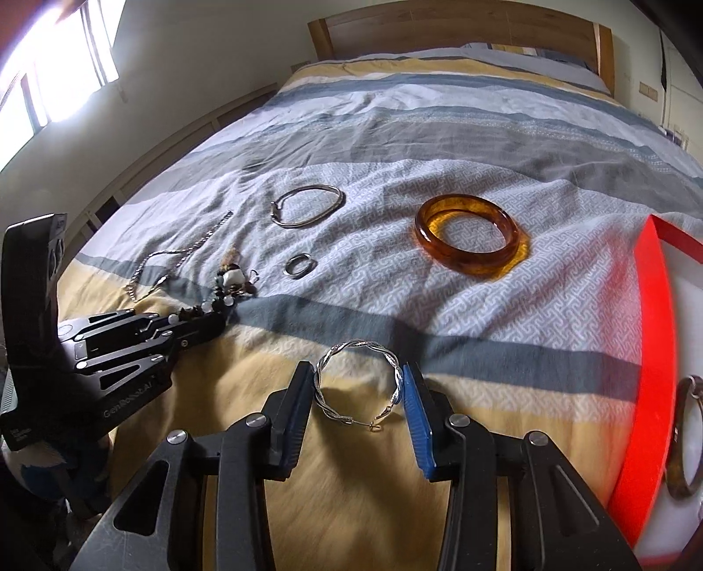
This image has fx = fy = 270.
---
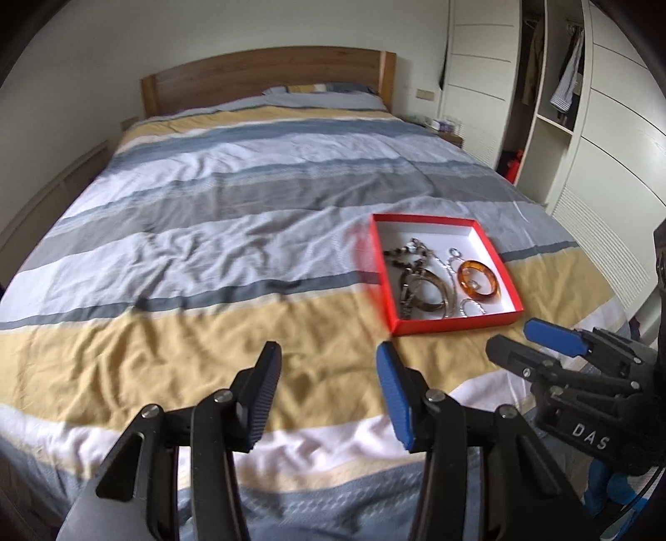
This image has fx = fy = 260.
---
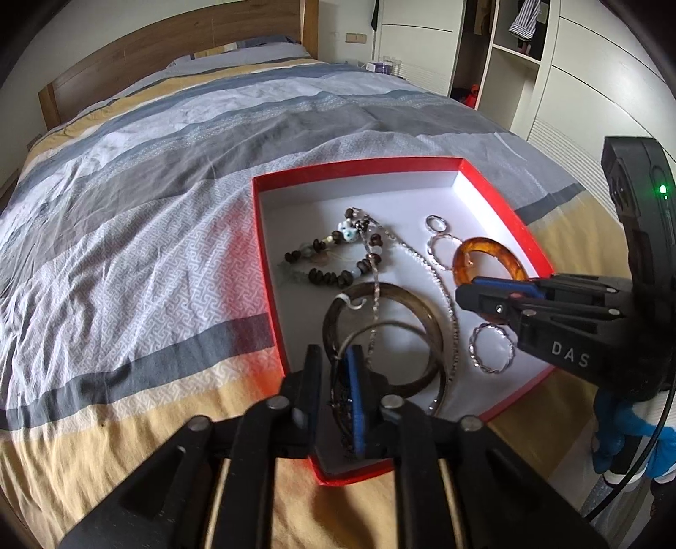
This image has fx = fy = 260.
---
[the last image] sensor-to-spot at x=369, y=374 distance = 9.7 cm
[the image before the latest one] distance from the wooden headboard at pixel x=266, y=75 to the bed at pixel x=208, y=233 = 157.5 cm
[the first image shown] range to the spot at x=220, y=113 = 123.5 cm
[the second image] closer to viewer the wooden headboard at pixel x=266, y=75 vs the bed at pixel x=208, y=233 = the bed
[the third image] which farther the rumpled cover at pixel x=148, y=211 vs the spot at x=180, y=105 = the spot at x=180, y=105
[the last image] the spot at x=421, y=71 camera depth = 114.0 cm
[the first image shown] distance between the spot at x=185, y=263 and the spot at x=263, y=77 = 202.8 cm
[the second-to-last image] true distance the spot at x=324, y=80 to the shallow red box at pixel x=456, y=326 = 182.6 cm
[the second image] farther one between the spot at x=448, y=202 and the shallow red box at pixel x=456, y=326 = the spot at x=448, y=202
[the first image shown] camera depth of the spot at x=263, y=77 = 138.3 cm
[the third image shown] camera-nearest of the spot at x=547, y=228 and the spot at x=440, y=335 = the spot at x=440, y=335
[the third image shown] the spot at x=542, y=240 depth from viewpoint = 21.4 cm
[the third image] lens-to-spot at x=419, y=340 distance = 15.5 cm
